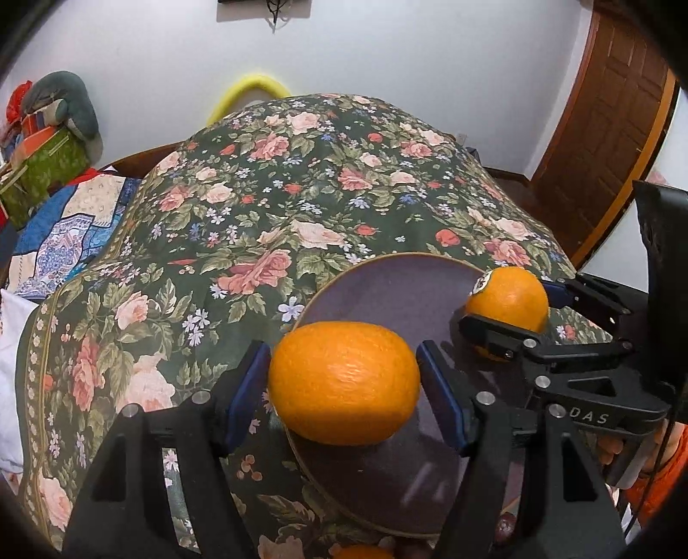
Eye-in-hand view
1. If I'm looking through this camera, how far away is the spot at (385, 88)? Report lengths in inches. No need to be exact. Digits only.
44
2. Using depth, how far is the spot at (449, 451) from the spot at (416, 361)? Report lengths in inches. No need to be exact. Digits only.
3
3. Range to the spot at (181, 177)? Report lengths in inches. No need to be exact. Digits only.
13
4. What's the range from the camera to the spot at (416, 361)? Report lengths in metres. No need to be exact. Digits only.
0.11
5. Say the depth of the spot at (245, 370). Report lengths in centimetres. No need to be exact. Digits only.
9
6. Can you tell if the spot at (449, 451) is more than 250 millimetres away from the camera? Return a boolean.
False
